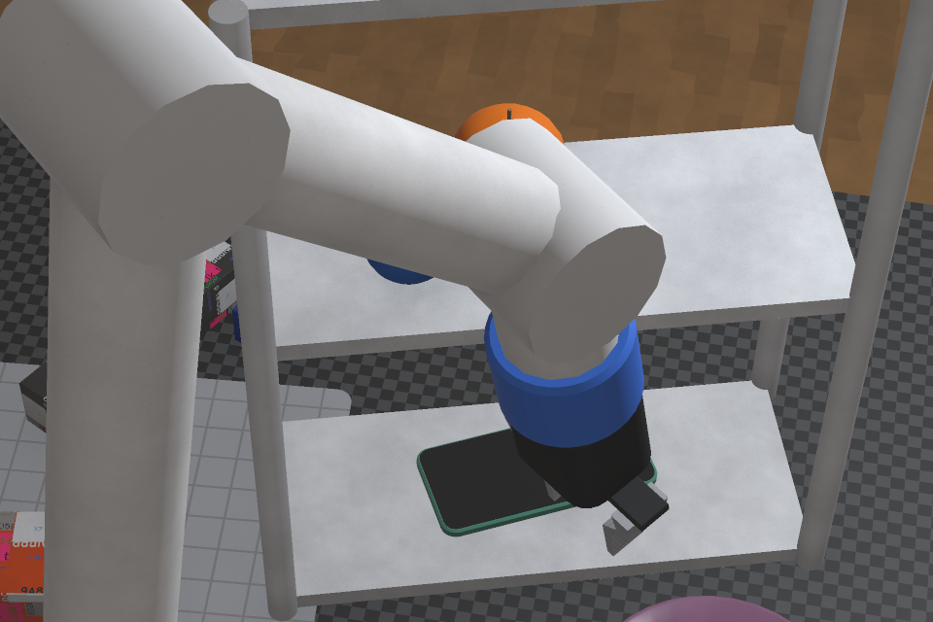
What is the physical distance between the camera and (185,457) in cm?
88.1

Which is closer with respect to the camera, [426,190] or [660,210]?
[426,190]

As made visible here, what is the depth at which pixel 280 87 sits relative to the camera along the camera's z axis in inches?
31.58

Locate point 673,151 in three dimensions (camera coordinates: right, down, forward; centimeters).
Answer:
(13.4, -10.3, 141.1)

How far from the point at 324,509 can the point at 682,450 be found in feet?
0.859

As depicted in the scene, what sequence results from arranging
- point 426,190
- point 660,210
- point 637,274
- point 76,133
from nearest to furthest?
point 76,133
point 426,190
point 637,274
point 660,210

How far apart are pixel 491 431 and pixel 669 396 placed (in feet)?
0.445

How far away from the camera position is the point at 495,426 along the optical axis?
1590 mm

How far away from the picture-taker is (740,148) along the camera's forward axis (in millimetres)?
1413

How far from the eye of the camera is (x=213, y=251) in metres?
1.662

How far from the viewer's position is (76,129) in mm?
735

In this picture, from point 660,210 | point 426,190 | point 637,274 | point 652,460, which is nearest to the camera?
point 426,190

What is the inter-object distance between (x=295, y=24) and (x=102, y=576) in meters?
0.339

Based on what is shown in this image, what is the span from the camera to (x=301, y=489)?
1550 millimetres

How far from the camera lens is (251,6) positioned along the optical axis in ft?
3.626

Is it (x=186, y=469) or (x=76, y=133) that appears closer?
(x=76, y=133)

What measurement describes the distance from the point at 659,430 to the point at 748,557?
12.3 centimetres

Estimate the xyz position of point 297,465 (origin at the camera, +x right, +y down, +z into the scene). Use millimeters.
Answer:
(-120, 110, 1564)

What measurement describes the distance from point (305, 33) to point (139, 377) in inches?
83.82

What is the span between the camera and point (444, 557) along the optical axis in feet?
4.959

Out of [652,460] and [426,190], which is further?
[652,460]

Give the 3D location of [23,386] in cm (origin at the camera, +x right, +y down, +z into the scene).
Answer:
(-31.8, 5.4, 157.2)

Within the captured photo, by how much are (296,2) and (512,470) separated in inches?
21.00
